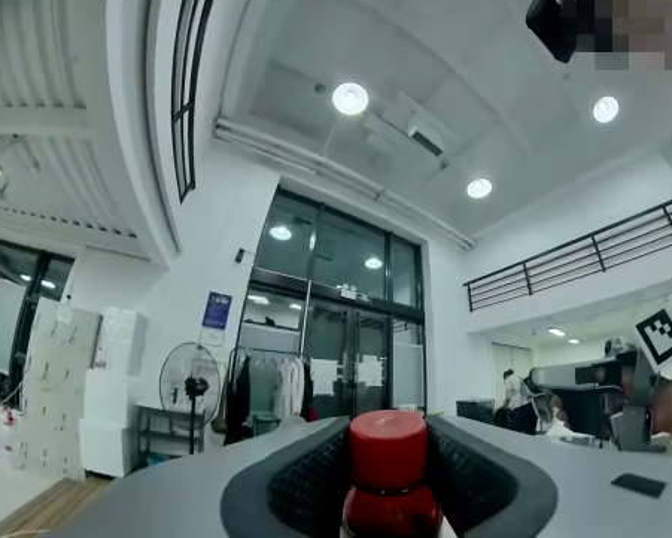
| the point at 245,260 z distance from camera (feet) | 10.9 |
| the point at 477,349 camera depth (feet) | 15.5 |
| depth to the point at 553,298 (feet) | 10.4 |
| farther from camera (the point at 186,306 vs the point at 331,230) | point at 331,230 |
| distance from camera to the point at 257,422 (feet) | 9.2 |
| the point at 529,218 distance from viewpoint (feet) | 14.2 |
